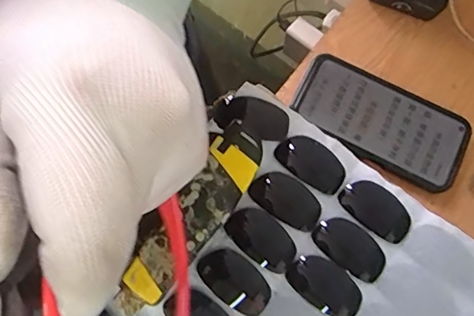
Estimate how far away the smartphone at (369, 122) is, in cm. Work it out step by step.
Opposite edges: (300, 83), (461, 164)
Physical size across the view: about 17.3 cm
Size in the image = sqrt((461 - 300)^2 + (164 - 83)^2) = 180 px
Focal length: about 490 px
Distance = focal length * physical size / size in the image = 490 * 17.3 / 180 = 47.1 cm
